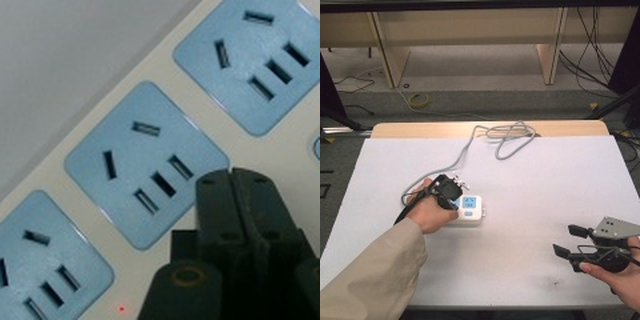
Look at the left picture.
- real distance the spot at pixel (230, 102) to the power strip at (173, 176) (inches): 1.0
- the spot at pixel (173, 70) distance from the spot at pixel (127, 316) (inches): 2.6
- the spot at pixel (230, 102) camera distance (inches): 4.5
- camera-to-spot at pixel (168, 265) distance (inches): 2.8
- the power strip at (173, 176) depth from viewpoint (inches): 4.5
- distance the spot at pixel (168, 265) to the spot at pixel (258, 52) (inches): 2.7
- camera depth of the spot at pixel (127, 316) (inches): 4.4
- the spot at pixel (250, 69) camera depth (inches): 4.5
